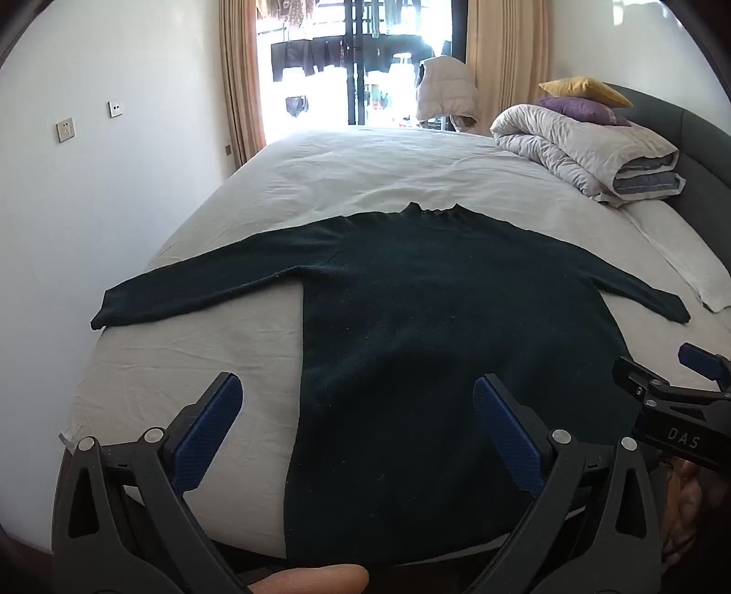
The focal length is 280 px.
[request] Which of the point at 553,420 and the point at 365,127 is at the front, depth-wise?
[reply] the point at 553,420
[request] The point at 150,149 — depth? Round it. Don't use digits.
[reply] one hundred eleven centimetres
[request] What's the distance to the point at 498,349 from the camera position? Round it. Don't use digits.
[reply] twenty-five centimetres
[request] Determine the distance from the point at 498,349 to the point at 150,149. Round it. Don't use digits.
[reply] one hundred seventy-seven centimetres
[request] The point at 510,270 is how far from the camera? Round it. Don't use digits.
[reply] thirty-seven centimetres
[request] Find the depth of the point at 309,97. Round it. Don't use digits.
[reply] three hundred ten centimetres
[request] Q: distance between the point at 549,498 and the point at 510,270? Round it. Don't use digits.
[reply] thirty-eight centimetres
